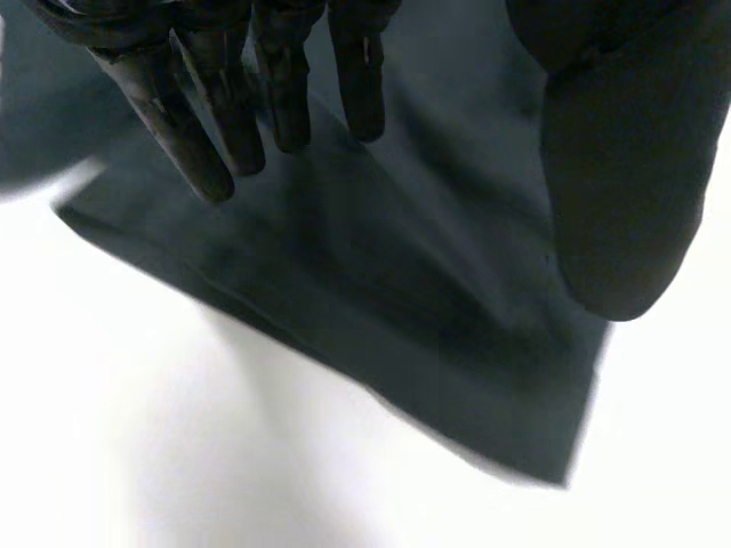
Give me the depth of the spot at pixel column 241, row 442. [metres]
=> Approximately 0.175 m
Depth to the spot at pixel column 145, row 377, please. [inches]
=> Approximately 7.3 in
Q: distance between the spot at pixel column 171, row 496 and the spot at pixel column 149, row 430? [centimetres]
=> Approximately 2.7 cm
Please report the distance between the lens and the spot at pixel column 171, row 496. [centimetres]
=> Approximately 16.6 cm
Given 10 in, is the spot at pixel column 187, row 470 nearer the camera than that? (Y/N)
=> Y
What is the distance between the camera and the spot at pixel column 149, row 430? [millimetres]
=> Approximately 176 mm
